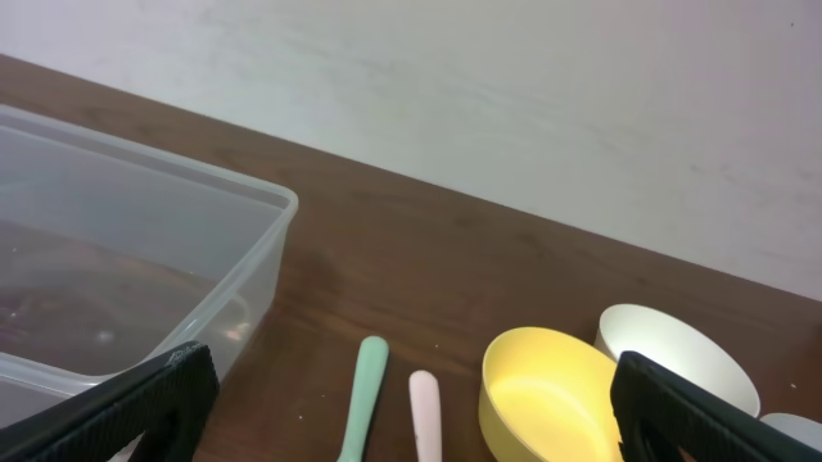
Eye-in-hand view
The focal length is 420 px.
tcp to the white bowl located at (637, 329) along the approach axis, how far 9.5 inches
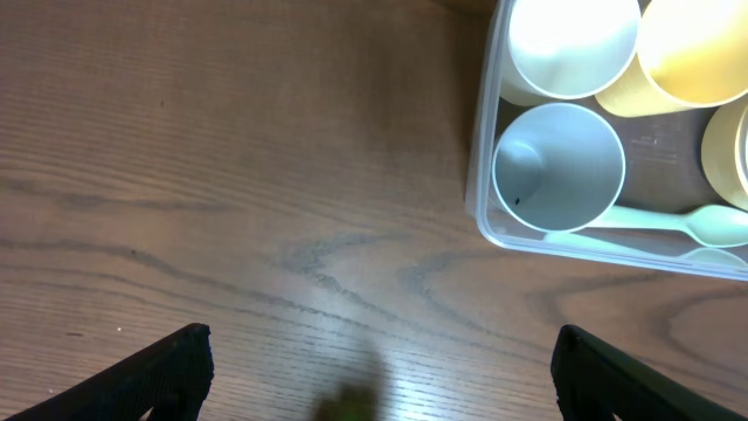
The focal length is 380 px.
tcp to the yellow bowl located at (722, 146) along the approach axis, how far 7.6 inches
